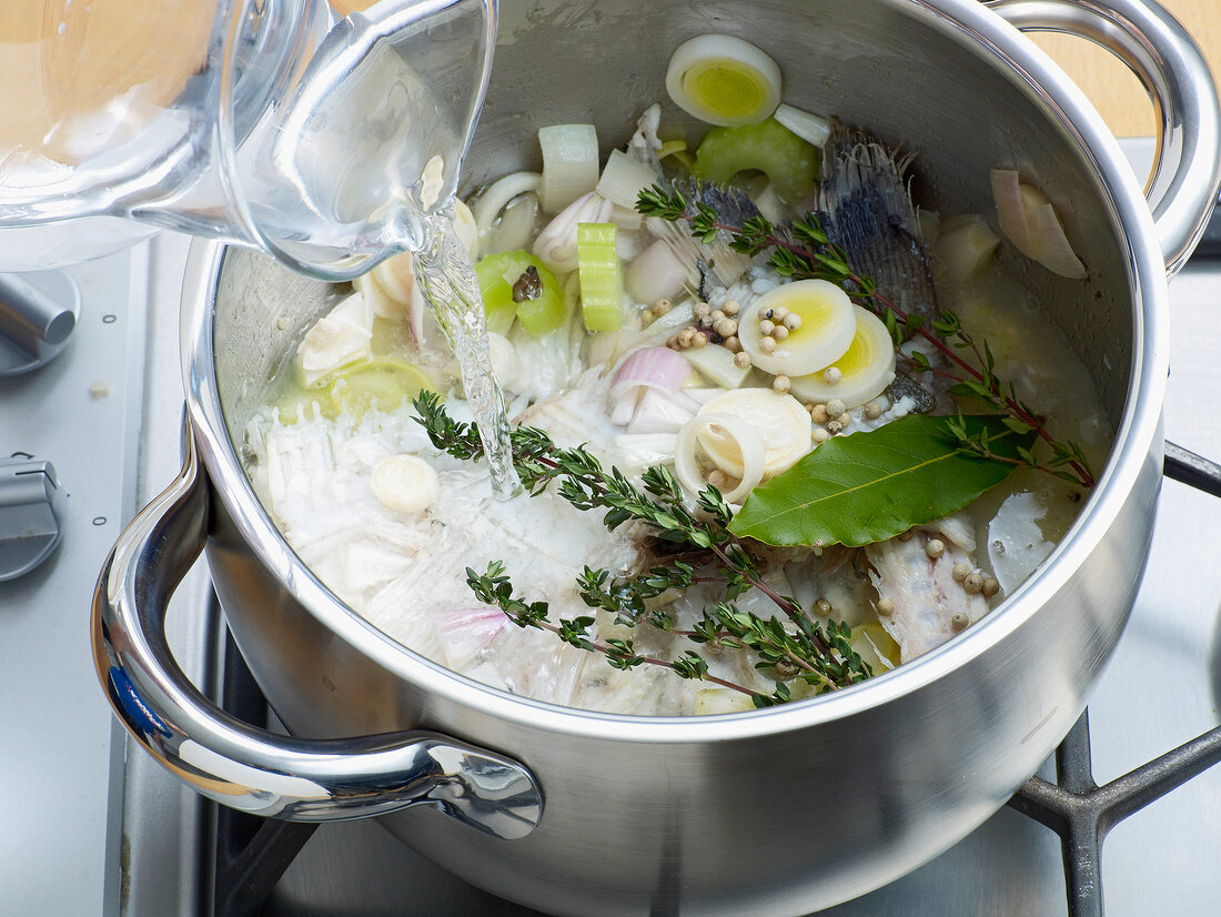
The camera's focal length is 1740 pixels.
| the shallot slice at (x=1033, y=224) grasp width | 0.5in. |
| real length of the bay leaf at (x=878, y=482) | 2.8in. |
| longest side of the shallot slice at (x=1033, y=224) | 1.3in. |
